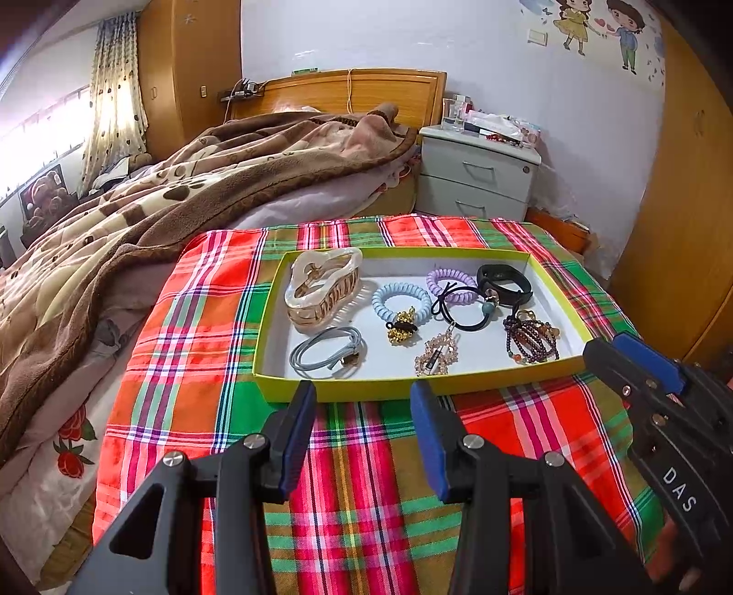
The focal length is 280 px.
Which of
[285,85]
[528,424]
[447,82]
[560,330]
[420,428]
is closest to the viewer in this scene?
[420,428]

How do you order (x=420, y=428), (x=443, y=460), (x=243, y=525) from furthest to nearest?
(x=420, y=428) > (x=443, y=460) > (x=243, y=525)

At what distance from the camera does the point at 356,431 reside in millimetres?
175

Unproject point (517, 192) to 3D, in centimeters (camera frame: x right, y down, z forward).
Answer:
(49.4, -38.8, 73.7)

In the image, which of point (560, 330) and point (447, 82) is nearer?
point (560, 330)

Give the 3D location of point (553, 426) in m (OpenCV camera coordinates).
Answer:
(0.148, 0.087, 0.170)

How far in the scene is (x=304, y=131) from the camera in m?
0.930

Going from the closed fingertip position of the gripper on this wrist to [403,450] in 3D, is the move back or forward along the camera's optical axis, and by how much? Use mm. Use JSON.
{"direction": "forward", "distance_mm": 34}

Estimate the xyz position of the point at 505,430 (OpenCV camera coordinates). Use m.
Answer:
(0.102, 0.083, 0.171)

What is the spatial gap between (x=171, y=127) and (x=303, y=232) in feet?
6.246

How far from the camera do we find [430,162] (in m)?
0.818

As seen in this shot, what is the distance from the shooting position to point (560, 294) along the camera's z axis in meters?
0.235

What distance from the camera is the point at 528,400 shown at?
18.7 cm

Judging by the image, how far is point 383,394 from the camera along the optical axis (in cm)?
18.2

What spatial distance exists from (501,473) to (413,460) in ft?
0.367

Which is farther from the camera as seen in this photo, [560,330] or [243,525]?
[560,330]

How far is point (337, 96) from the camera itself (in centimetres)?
113.1

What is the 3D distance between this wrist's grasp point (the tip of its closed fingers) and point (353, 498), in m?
0.077

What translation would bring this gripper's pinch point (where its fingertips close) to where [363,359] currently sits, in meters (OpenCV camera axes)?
(0.001, -0.001, 0.085)

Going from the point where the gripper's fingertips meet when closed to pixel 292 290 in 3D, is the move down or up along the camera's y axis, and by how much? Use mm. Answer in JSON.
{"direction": "up", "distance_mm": 55}

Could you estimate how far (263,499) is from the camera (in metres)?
0.061

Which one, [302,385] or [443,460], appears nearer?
[443,460]

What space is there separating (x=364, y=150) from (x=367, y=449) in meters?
0.796

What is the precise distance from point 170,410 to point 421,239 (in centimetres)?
32.8

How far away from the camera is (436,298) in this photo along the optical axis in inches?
10.53

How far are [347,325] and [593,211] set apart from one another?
4.471 ft

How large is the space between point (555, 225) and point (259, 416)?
3.931 ft
